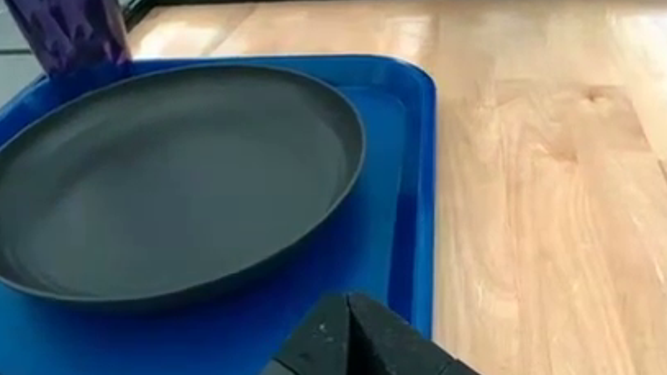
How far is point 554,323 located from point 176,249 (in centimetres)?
21.0

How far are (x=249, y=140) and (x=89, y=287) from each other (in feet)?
0.52

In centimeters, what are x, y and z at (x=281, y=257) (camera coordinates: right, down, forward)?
(-2.6, 3.5, 26.1)

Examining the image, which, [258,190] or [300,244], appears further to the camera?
[258,190]

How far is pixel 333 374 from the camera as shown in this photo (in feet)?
0.23

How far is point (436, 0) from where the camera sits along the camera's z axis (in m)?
0.60

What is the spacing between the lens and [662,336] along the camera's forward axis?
0.824ft

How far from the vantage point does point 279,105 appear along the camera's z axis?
1.321 ft

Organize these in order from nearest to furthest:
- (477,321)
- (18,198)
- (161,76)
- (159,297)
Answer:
(159,297)
(477,321)
(18,198)
(161,76)

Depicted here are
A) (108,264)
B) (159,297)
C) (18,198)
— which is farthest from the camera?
(18,198)

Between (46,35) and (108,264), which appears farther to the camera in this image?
(46,35)

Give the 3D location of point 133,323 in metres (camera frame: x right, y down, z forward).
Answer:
(-0.109, 0.074, 0.276)

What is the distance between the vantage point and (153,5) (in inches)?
26.25

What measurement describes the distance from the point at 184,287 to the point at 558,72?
36.1 cm

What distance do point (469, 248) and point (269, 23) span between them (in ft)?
1.28

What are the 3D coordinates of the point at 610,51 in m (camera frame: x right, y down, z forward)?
(0.235, -0.115, 0.479)

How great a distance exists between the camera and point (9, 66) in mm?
2789

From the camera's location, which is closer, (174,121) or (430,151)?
(430,151)

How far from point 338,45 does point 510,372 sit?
0.38 metres

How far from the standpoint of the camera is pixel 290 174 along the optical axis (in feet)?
1.17

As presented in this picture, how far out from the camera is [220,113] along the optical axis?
415 millimetres

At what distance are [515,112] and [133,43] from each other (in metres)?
0.41

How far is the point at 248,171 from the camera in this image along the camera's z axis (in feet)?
1.21
